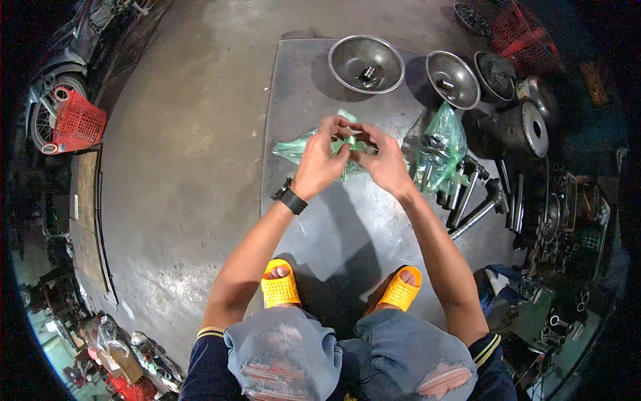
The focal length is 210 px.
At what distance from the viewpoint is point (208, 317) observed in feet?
0.775

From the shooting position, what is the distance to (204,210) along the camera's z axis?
0.533 meters

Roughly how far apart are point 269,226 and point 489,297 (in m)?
0.768

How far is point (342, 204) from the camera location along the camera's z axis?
1.657ft

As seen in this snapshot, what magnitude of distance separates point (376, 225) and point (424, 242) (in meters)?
0.208

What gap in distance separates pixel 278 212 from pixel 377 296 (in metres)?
0.399

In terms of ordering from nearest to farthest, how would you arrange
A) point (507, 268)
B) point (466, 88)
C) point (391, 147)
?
point (391, 147) < point (466, 88) < point (507, 268)

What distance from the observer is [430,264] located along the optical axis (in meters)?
0.304

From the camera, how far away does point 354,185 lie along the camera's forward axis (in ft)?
1.661

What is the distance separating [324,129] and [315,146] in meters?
0.029

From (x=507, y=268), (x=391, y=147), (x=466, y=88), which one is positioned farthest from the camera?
(x=507, y=268)

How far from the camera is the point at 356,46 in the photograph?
450mm

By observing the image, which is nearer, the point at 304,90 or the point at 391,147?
the point at 391,147

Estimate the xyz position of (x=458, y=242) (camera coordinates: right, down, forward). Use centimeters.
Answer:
(39.4, 12.0, 50.4)

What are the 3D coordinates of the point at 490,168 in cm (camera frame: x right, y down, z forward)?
(57.9, -11.5, 53.3)

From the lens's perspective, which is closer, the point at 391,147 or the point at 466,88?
the point at 391,147

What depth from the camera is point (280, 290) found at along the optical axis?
0.475 meters

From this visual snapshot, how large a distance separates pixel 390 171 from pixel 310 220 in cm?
26.3

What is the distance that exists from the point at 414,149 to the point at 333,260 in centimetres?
36.2

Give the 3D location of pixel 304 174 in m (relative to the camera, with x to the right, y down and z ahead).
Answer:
(-0.029, -0.040, 0.294)

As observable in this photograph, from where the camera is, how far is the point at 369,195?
512mm

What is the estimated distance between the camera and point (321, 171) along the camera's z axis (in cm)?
29.3
